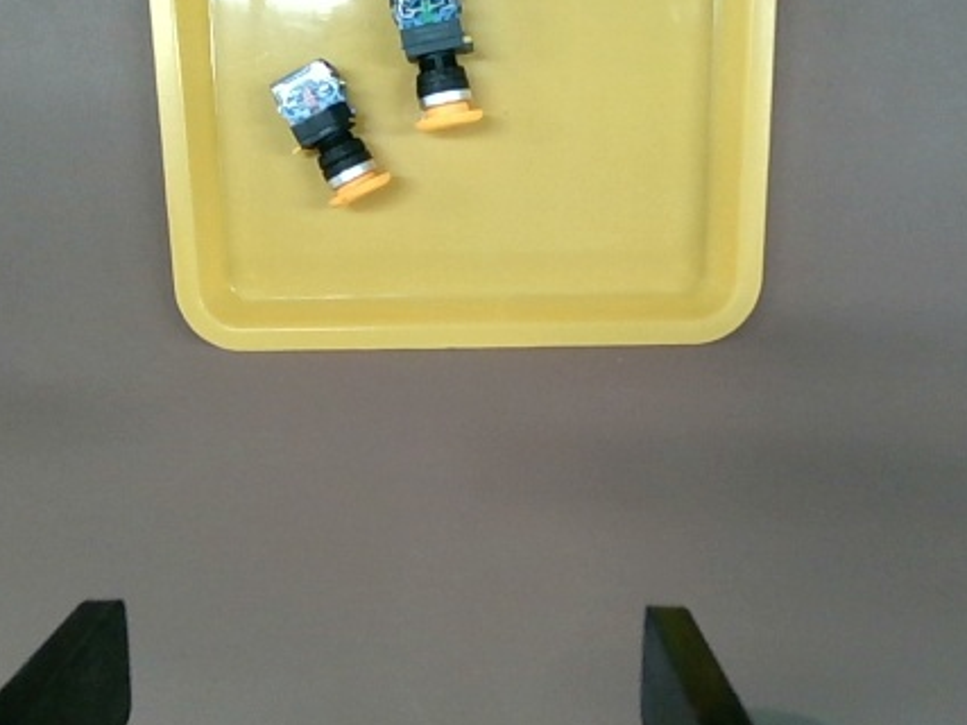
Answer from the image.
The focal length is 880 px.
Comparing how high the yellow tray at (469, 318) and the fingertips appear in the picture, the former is higher.
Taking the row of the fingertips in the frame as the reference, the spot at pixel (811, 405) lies above it.
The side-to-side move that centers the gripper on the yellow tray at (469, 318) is 25 millimeters to the right.
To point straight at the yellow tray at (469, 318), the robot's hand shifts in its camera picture up.
